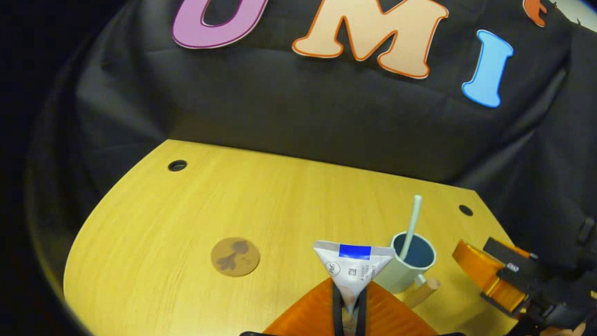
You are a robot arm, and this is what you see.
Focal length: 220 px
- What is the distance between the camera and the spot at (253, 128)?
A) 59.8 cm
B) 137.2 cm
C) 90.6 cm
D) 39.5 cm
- A
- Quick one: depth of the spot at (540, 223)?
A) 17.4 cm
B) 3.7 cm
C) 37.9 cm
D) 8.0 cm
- C
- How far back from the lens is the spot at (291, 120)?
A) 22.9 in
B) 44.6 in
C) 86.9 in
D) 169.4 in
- A
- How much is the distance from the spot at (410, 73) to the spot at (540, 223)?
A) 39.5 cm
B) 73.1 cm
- B
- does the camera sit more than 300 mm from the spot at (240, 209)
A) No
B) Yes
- B
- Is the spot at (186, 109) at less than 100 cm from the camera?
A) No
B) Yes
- B
